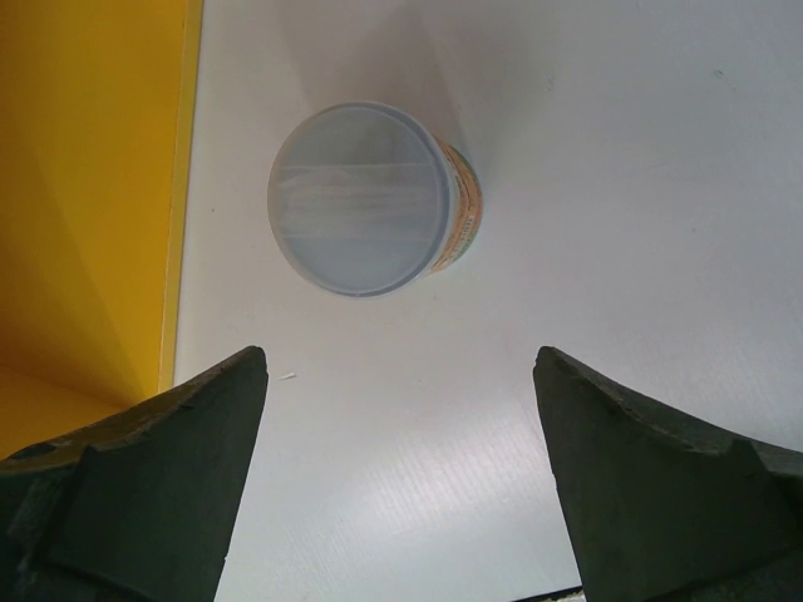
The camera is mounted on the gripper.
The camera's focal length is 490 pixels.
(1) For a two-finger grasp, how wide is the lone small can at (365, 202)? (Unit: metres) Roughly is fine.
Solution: About 0.07 metres across.
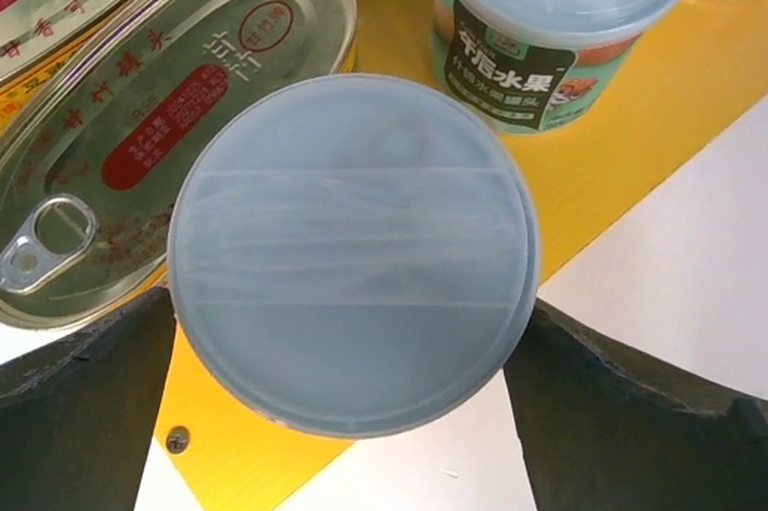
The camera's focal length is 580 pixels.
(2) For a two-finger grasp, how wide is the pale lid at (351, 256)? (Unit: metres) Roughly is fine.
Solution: About 0.07 metres across.
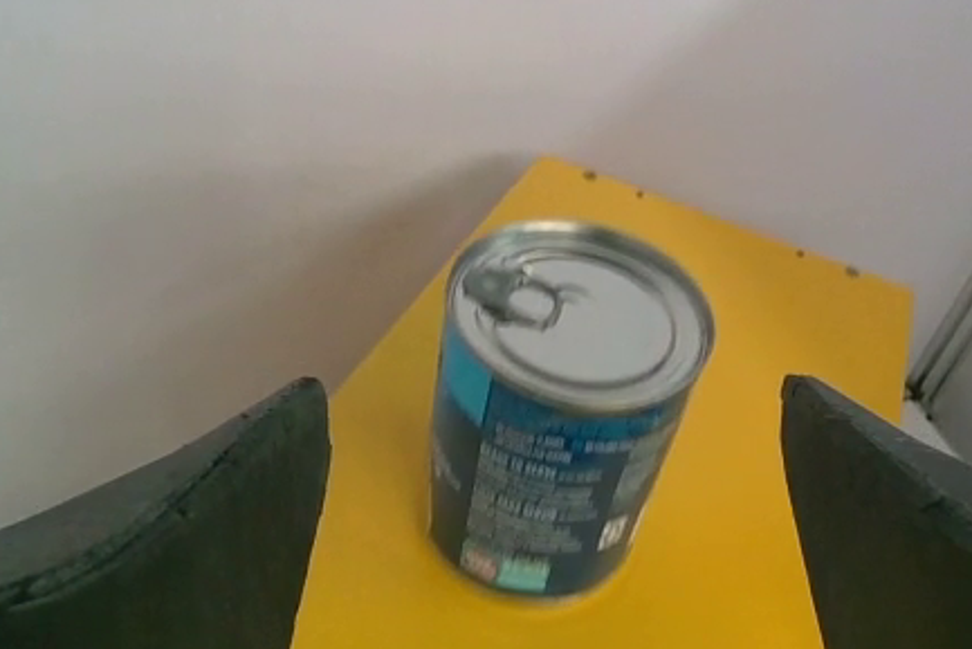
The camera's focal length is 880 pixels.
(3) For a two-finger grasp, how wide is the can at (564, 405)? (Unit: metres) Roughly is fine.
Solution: About 0.08 metres across.
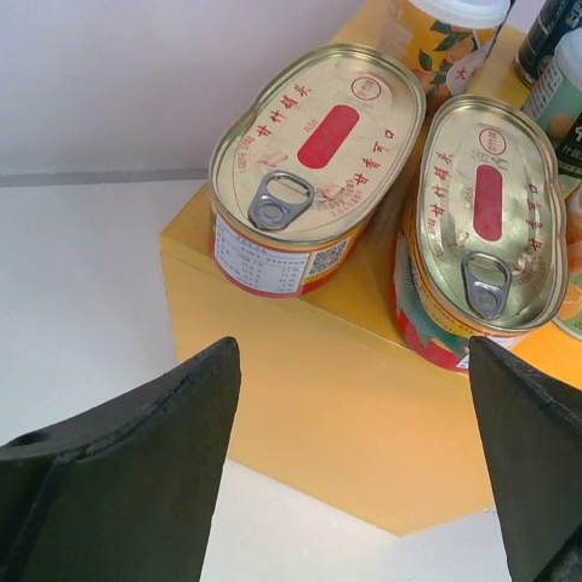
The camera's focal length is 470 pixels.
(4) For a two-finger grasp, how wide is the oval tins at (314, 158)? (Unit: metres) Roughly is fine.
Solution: About 0.07 metres across.
